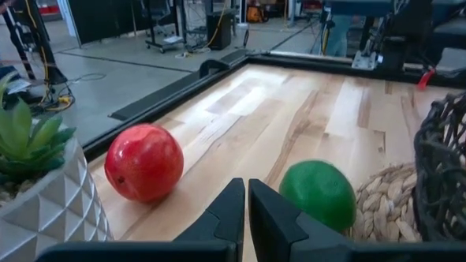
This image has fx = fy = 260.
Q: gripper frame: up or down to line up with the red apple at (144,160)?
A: down
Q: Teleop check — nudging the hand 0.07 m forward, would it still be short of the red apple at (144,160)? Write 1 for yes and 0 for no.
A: 1
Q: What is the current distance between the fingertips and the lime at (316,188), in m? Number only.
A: 0.123
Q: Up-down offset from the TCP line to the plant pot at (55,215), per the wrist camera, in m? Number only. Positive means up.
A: -0.038
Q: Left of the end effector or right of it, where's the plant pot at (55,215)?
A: left
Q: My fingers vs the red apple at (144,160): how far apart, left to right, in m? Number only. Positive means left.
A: 0.086
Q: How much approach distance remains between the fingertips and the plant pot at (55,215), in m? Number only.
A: 0.033
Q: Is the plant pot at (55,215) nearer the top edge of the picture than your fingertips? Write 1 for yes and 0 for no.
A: 0
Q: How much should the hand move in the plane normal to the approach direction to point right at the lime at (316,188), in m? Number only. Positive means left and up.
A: [-0.067, -0.050]
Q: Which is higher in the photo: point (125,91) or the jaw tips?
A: point (125,91)
